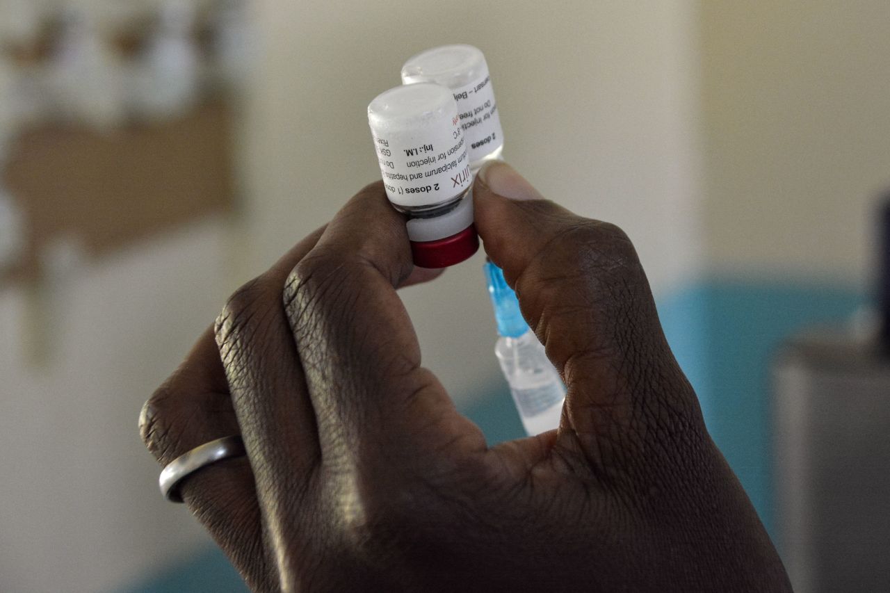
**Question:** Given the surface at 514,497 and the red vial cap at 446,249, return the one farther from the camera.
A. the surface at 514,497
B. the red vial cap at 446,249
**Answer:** B

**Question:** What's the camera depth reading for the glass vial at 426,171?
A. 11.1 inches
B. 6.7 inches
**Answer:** A

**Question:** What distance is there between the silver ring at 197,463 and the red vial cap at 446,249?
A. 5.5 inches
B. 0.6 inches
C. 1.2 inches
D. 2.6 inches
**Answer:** D

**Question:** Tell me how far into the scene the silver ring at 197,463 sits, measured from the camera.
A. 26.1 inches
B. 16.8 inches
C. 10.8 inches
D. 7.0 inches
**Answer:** C

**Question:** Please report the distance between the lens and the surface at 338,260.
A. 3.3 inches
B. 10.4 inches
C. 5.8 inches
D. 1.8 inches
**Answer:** B

